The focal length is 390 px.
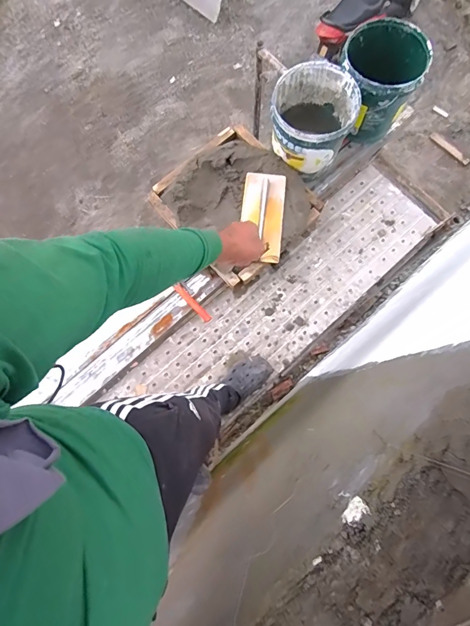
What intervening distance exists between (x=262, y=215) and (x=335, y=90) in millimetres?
547

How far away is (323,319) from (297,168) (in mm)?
602

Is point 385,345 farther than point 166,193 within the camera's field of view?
Yes

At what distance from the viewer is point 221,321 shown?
152.9 centimetres

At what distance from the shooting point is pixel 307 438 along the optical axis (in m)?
1.269

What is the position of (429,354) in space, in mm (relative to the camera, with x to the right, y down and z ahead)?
(500, 107, 994)

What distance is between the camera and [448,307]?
1.663m

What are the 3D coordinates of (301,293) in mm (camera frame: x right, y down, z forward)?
(268, -80, 1560)

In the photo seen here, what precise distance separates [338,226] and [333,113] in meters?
0.432

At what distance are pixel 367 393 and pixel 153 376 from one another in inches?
30.52

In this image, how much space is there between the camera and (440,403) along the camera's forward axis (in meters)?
0.682

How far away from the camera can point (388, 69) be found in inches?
57.88

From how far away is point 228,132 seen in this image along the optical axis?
1576mm

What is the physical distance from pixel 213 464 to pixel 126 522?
254.9 cm

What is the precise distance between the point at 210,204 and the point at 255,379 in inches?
26.72

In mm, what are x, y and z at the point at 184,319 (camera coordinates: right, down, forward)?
(-198, 27, 1508)

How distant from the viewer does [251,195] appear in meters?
1.435

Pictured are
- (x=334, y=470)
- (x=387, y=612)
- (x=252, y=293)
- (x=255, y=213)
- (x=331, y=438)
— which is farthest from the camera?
(x=252, y=293)

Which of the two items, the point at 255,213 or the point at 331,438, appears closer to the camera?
the point at 331,438

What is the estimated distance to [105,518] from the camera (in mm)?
351

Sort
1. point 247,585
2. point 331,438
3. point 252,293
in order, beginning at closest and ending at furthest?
point 247,585
point 331,438
point 252,293

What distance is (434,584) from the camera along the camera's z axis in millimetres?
573

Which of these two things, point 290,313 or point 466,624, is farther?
point 466,624
